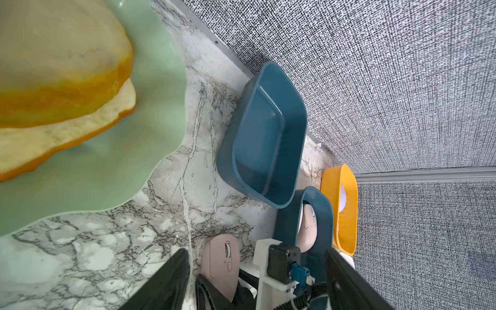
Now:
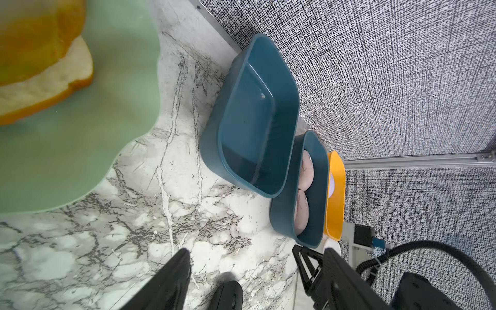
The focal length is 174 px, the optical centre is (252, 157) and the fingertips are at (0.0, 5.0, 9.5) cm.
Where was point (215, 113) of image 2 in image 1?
[230, 131]
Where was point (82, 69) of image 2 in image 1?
[128, 102]
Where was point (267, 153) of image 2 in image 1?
[277, 167]
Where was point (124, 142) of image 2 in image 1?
[159, 158]
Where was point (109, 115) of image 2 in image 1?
[146, 137]
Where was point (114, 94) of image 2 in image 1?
[151, 120]
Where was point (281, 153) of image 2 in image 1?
[290, 167]
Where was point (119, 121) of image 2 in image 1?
[154, 141]
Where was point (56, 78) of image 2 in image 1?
[111, 109]
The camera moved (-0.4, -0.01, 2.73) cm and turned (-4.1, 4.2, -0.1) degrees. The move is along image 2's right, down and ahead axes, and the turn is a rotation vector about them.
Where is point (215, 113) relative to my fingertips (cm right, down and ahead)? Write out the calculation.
Same point in image 1: (230, 131)
Lens distortion: small
With the camera's turn undone = (230, 131) rotated by (4.1, -4.2, 0.1) degrees = (217, 118)
Shift in y = 118 - 113 = 5 px, too small to triangulate
Depth by eye ≈ 23.7 cm
Right of the camera ≈ -5.1 cm
Down from the camera ≈ -5.7 cm
Offset = (right, down, depth) - fingertips = (-5.1, -5.7, 23.7) - (0.0, 5.0, 9.5) = (-5.1, -10.7, 14.2) cm
If I closed now, would that point be between the fingertips? no
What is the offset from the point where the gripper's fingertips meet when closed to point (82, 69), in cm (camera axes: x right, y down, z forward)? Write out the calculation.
Same point in image 1: (128, 102)
Lens distortion: small
With the camera's turn undone = (128, 102) rotated by (4.1, -4.2, 0.1) degrees = (104, 84)
Shift in x = 104 - 82 = 22 px
Pixels from centre = 104 - 252 = -148 px
Depth = (focal length × move right - pixels from centre × move ahead) / shift = (174 × (-0.4) - (-148) × 2.73) / 22 = (-69.6 - (-404.04)) / 22 = 334.44 / 22 = 15.2 cm
Right of the camera ≈ -15.0 cm
Down from the camera ≈ -7.3 cm
Offset = (right, down, depth) - fingertips = (-15.0, -7.3, 15.2) - (0.0, 5.0, 9.5) = (-15.0, -12.3, 5.7) cm
If I closed now, would that point be between the fingertips? no
